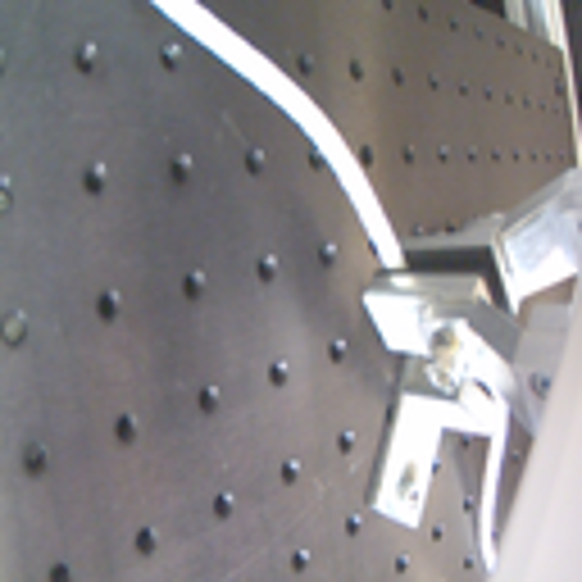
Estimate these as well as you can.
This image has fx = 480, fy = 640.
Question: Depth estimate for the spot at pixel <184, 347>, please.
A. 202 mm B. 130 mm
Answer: B

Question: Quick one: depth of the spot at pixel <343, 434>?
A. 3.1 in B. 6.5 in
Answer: B

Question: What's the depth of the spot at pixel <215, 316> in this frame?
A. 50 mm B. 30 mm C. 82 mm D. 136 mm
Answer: D

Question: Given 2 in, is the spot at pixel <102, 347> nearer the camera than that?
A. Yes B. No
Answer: B

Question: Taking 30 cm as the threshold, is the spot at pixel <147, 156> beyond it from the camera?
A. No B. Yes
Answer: A

